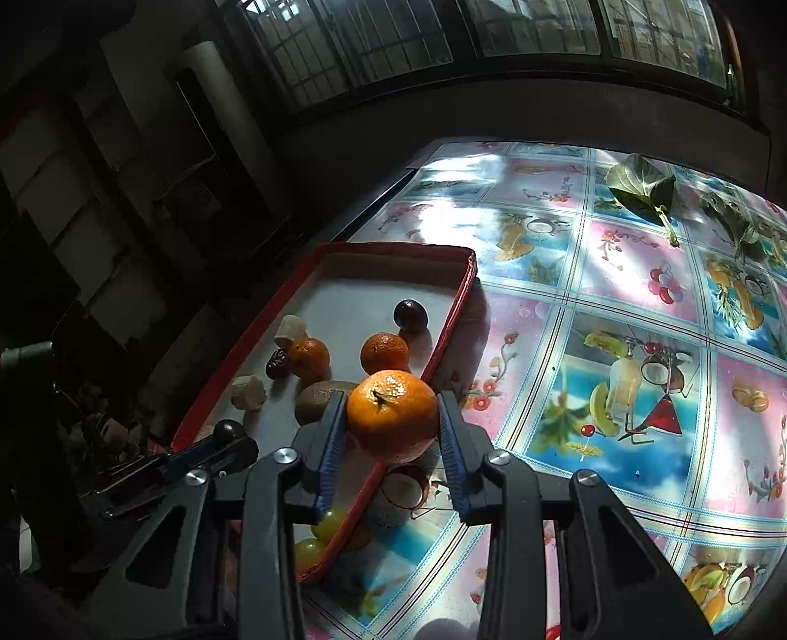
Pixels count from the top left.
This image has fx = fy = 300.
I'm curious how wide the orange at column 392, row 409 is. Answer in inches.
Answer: 1.4
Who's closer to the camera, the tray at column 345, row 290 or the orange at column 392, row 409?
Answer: orange
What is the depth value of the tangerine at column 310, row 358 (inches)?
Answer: 9.4
